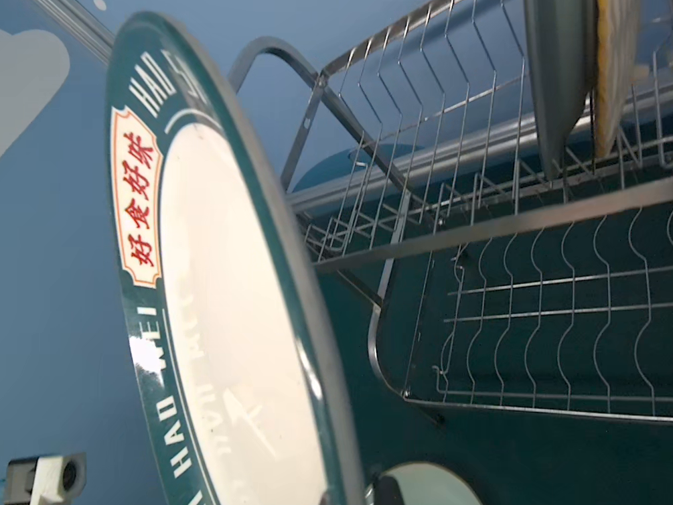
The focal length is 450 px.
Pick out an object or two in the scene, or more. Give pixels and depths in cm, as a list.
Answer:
- orange plate (614, 9): 18.0 cm

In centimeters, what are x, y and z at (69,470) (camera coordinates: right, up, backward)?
(-20.7, -15.8, -34.9)

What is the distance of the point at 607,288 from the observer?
49.3 cm

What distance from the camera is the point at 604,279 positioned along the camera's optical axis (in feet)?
1.652

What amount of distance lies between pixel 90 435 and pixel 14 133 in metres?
0.438

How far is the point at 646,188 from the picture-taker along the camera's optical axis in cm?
18.8

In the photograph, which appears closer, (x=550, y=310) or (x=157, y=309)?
(x=157, y=309)

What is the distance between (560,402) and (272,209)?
0.490 meters

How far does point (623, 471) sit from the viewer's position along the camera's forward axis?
40.7 cm

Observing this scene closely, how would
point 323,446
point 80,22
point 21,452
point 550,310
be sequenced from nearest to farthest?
point 323,446, point 550,310, point 21,452, point 80,22

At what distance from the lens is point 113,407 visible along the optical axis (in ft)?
2.356

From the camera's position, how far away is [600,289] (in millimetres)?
501

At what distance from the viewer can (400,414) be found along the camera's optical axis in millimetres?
593

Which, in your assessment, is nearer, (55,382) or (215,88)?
(215,88)

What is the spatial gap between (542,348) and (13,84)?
0.814 meters

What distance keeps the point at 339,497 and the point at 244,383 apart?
10.6 centimetres

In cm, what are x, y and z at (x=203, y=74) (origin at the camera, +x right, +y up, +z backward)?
(-2.8, 3.5, -9.5)

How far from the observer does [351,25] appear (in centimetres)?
60.4
